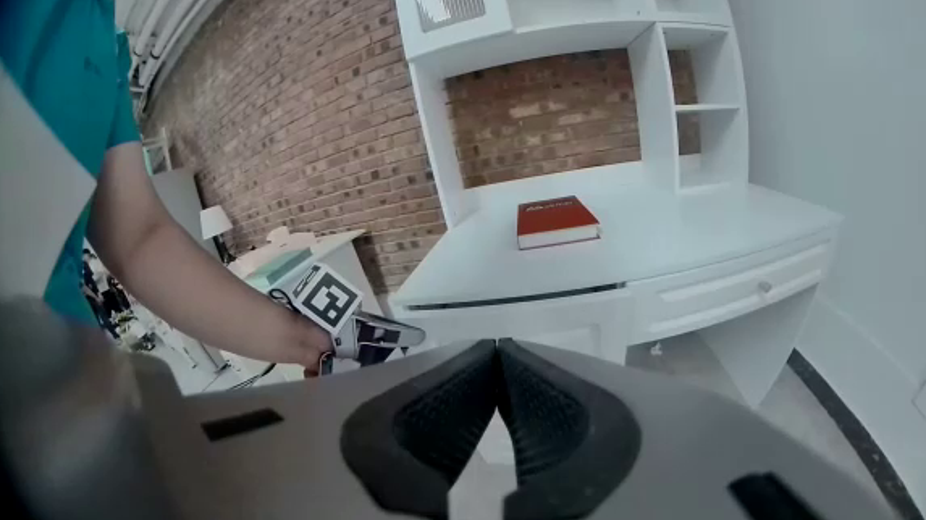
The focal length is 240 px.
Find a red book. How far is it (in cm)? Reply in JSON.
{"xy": [547, 223], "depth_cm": 53.5}
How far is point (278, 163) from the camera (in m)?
1.065
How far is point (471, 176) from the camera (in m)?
0.997
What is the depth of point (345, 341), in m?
0.261
